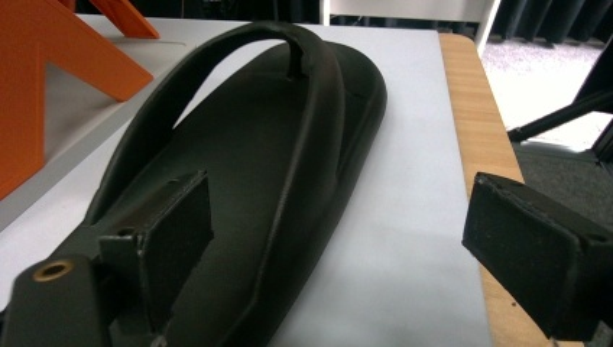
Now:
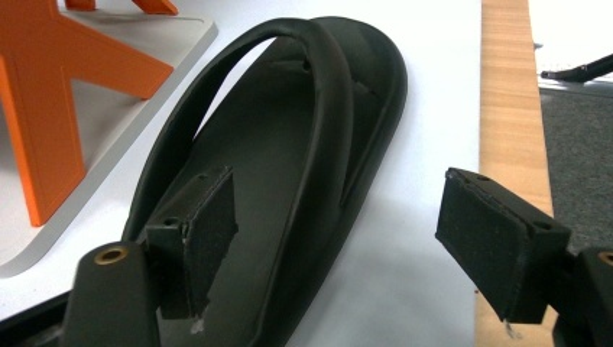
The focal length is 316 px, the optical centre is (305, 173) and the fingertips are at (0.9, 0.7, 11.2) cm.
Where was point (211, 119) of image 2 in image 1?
[191, 116]
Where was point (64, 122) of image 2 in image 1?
[29, 106]
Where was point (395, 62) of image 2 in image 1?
[375, 72]
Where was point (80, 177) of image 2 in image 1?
[35, 168]
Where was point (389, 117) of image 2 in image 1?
[374, 113]
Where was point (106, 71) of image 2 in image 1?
[84, 62]
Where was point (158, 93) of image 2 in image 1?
[135, 97]
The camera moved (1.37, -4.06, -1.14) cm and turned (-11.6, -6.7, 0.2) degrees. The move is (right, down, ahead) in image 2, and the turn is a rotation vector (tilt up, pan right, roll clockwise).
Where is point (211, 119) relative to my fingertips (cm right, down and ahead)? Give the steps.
In image 1: (191, 116)
Lens distortion: small
Corrected for the turn = (191, 116) rotated by (11.6, 6.7, -0.2) degrees = (226, 50)
Shift in y = 50 - 119 = -69 px
Pixels from centre = 50 - 173 = -123 px
Depth = (focal length · move down - pixels from centre · move ahead) / shift = (316 · (-4.06) - (-123) · (-1.14)) / (-69) = (-1282.96 - 140.22) / (-69) = -1423.18 / (-69) = 20.6 cm
Right of the camera = (x - centre x) · depth / focal length = (211 - 305) · 20.6 / 316 = -6.1 cm
Down from the camera = (y - centre y) · depth / focal length = (119 - 173) · 20.6 / 316 = -3.5 cm
Offset = (right, down, depth) - fingertips = (-6.1, -3.5, 20.6) - (0.9, 0.7, 11.2) = (-7.0, -4.2, 9.4) cm
Would the fingertips close on that exact spot? no
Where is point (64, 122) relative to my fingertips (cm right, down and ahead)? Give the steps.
In image 1: (29, 106)
Lens distortion: small
Corrected for the turn = (29, 106) rotated by (11.6, 6.7, -0.2) degrees = (74, 46)
Shift in y = 46 - 122 = -76 px
Pixels from centre = 46 - 173 = -127 px
Depth = (focal length · move down - pixels from centre · move ahead) / shift = (316 · (-4.06) - (-127) · (-1.14)) / (-76) = (-1282.96 - 144.78) / (-76) = -1427.74 / (-76) = 18.8 cm
Right of the camera ≈ -14.6 cm
Down from the camera ≈ -3.1 cm
Offset = (right, down, depth) - fingertips = (-14.6, -3.1, 18.8) - (0.9, 0.7, 11.2) = (-15.5, -3.8, 7.6) cm
Would the fingertips close on that exact spot? no
